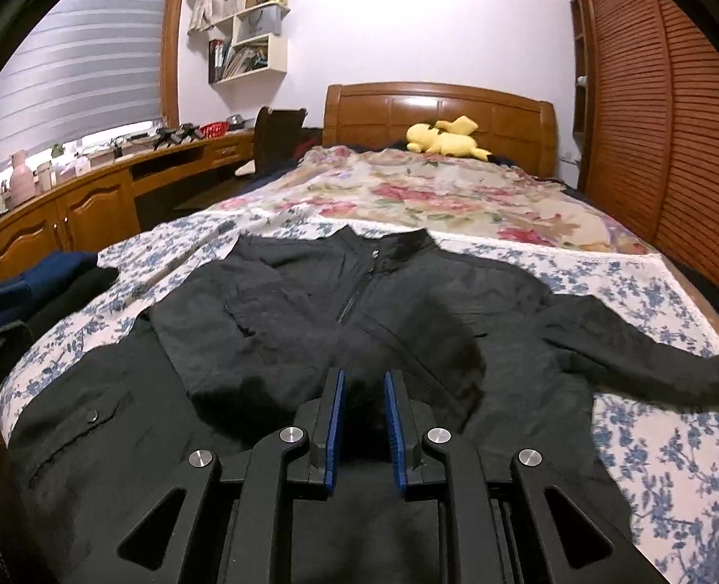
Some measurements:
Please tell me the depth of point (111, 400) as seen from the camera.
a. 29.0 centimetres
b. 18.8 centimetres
b. 18.8 centimetres
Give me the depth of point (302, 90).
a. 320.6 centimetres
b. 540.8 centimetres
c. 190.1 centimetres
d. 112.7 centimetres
c. 190.1 centimetres
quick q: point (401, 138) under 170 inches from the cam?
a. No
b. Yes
b. Yes
